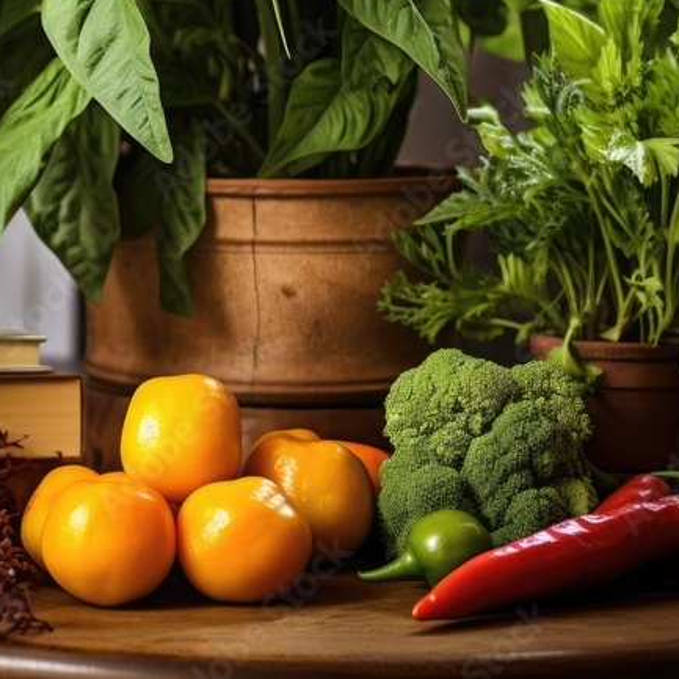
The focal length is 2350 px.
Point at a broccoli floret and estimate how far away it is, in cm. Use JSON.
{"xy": [485, 446], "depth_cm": 96.6}
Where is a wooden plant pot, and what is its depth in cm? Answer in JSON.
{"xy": [267, 306], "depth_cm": 106.0}
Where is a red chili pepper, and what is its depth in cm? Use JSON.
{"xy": [571, 557], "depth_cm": 92.5}
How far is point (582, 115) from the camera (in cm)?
98.6
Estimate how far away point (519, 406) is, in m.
0.969
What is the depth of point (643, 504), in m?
0.957
